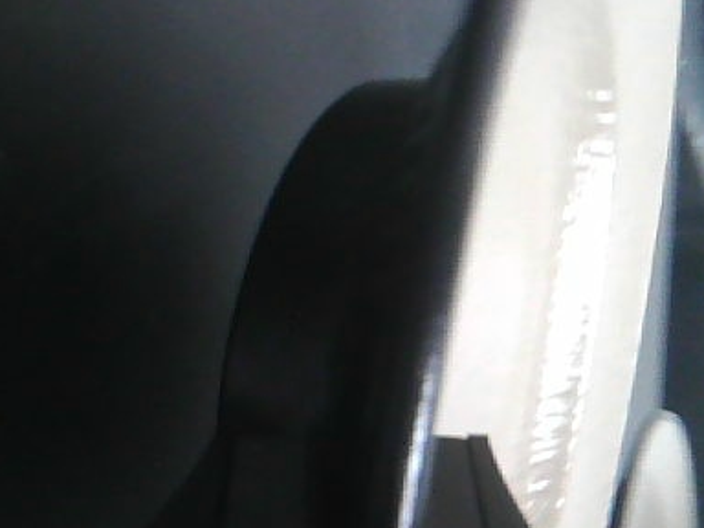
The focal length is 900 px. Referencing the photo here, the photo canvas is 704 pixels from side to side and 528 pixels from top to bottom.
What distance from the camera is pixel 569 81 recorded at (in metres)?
0.18

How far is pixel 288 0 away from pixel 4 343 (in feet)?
0.38

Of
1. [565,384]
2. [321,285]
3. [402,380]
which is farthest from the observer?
[565,384]

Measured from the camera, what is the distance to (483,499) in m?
0.09

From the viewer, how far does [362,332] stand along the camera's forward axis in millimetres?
85

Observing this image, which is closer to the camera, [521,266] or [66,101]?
[66,101]

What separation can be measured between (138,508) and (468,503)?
115mm

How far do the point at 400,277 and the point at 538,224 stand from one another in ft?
0.41

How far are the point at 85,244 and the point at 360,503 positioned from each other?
0.11 m

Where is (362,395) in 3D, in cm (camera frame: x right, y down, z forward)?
(0.1, 1.2, 8.3)

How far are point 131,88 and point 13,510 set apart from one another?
8.1 centimetres

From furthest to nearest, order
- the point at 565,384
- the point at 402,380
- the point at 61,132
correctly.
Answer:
the point at 565,384 > the point at 61,132 > the point at 402,380

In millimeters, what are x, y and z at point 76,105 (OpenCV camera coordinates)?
(-51, -29, 167)

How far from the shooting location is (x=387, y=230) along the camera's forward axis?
8.6 centimetres

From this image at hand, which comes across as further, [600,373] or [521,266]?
[600,373]

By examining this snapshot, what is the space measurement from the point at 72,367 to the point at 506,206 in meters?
0.09

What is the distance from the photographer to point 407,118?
0.463 feet

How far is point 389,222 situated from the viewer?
8.5cm

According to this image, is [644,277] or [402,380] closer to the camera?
[402,380]

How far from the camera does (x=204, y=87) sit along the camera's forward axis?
0.652 ft

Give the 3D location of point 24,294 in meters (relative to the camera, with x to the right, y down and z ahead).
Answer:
(-0.057, 0.005, 0.157)

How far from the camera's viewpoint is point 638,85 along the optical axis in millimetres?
221

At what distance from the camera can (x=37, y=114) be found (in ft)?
0.52
